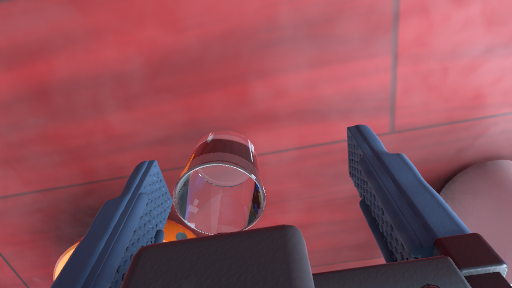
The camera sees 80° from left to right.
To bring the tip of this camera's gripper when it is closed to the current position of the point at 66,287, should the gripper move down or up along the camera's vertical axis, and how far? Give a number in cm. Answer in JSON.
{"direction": "down", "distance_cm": 3.1}

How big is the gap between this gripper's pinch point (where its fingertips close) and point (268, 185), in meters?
0.106

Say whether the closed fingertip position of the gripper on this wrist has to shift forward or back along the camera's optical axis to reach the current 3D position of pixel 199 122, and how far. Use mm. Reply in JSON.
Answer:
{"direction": "forward", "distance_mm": 74}

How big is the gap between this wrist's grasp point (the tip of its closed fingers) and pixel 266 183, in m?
0.105

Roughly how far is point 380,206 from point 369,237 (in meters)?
0.199

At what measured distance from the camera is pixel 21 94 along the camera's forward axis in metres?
0.219

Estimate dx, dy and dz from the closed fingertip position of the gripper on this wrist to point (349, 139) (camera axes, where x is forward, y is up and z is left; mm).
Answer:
(-14, 14, -45)

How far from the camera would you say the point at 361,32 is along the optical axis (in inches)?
7.95

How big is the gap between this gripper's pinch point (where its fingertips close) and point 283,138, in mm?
86

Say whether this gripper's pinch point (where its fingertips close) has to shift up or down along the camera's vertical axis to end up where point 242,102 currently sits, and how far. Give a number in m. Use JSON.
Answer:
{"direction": "up", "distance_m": 0.042}

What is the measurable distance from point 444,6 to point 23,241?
0.394 m

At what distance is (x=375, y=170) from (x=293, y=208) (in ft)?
0.547

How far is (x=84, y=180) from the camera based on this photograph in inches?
10.07

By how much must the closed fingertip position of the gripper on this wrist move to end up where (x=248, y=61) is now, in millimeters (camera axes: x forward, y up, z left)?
(52, 68, 4)

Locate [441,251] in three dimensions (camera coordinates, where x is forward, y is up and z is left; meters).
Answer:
(0.079, -0.028, -0.048)

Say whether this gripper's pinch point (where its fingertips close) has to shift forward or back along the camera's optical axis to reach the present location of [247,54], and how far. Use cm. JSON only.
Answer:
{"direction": "forward", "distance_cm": 5.0}

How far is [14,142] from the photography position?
0.238 m

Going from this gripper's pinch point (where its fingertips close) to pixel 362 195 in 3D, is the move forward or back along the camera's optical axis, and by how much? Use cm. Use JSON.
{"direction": "back", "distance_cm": 2.2}

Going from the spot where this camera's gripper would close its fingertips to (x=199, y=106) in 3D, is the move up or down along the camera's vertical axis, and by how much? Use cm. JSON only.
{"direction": "up", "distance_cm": 3.9}

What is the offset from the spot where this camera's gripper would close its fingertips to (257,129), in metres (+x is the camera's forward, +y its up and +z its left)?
(0.077, 0.023, -0.002)
